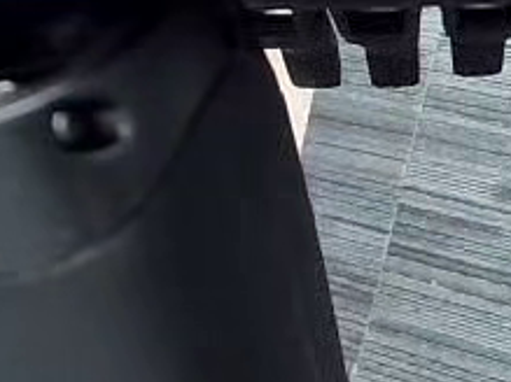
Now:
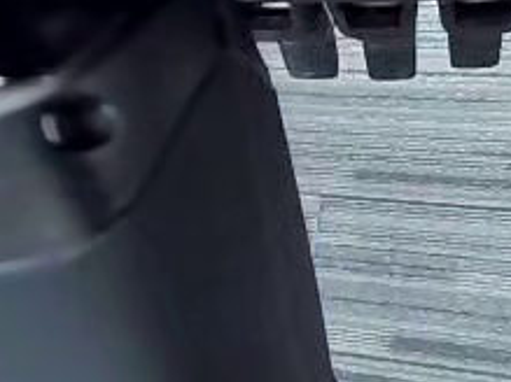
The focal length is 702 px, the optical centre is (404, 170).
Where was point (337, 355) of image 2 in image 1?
[437, 197]
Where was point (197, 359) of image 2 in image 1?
on the gripper
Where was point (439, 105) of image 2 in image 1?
out of view
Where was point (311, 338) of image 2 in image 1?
on the gripper
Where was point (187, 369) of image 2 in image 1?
on the gripper
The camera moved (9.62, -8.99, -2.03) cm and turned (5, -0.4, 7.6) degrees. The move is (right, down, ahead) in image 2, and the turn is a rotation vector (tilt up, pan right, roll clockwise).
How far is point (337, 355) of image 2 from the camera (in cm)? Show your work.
In image 1: (437, 197)
Lens distortion: small
With the camera's turn undone = (437, 197) rotated by (-5, 0.4, -7.6) degrees = (450, 254)
Parallax in x = 450 − 337 = 113 px
Pixels from centre = 450 − 404 = 46 px
Depth = (focal length × move right − pixels from centre × move ahead) ÷ parallax = (702 × 9.62 − 46 × (-2.03)) ÷ 113 = (6753.24 − (-93.38)) ÷ 113 = 6846.62 ÷ 113 = 60.6 cm
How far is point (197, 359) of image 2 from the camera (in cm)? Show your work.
In image 1: it moves with the camera, so can't triangulate
Depth by eye ≈ 6.2 cm
